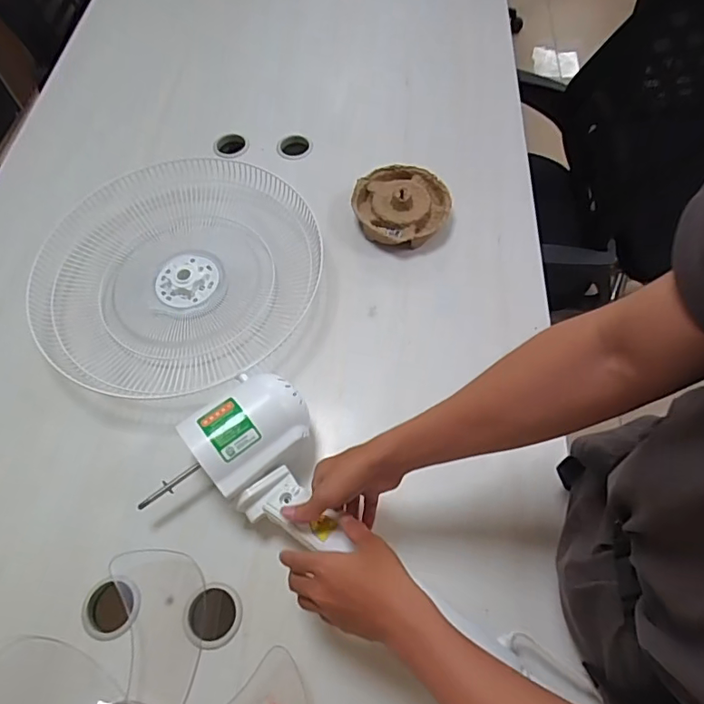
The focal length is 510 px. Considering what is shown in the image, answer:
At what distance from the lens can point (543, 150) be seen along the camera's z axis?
4.104ft

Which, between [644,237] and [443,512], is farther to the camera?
[644,237]

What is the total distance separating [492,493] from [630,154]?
1015mm

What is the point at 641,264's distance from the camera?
1.27m

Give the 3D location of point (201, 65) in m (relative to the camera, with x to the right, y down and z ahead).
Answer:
(-0.448, -0.854, 1.519)

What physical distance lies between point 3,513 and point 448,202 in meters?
0.79

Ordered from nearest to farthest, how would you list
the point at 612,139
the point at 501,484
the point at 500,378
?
the point at 500,378 → the point at 501,484 → the point at 612,139

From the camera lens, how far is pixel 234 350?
0.76 metres

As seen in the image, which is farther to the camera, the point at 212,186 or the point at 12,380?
the point at 212,186

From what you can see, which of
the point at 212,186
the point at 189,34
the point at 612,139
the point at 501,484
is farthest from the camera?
the point at 189,34

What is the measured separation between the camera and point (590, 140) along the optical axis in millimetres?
1218

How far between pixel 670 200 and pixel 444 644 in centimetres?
123.4

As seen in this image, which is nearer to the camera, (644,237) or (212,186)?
(212,186)

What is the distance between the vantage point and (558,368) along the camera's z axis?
41.2cm

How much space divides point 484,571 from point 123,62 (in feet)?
5.38

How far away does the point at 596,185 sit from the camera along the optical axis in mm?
1278

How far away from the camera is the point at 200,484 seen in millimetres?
662

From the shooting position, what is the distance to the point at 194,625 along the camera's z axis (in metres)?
0.59

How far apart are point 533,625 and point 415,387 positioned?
331 mm

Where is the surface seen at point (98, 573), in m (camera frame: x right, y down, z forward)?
(-0.310, 0.271, 0.622)

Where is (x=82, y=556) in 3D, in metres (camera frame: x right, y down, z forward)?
(-0.334, 0.253, 0.630)

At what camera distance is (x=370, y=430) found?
716 mm

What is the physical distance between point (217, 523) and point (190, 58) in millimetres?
1422
